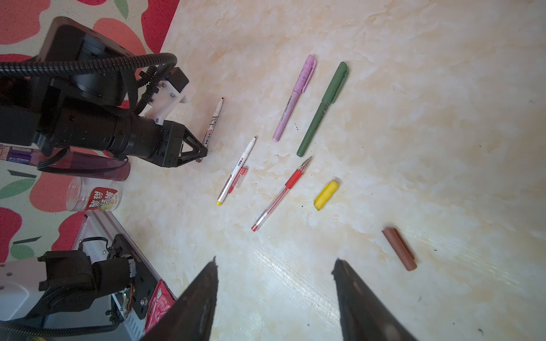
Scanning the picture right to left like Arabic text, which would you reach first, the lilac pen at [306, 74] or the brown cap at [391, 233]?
The brown cap

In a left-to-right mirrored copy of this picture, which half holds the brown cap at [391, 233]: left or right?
Left

